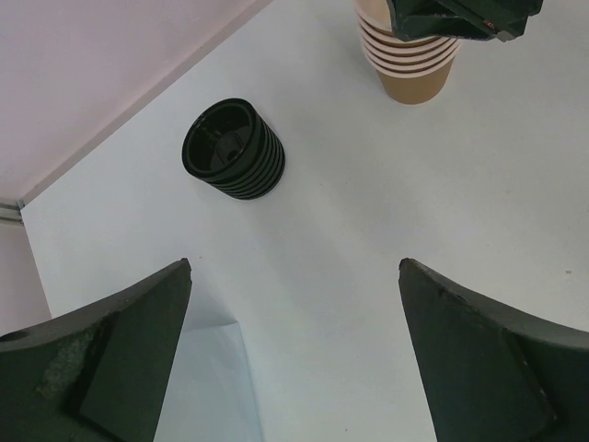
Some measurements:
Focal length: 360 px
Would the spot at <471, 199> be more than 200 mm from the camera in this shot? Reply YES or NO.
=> YES
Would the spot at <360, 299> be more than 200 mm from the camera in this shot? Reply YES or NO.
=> YES
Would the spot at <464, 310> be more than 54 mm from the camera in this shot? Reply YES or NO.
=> YES
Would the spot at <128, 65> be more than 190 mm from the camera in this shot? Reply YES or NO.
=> YES
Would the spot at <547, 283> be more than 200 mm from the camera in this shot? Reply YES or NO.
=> YES
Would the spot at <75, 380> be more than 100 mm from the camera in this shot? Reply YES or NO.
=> NO
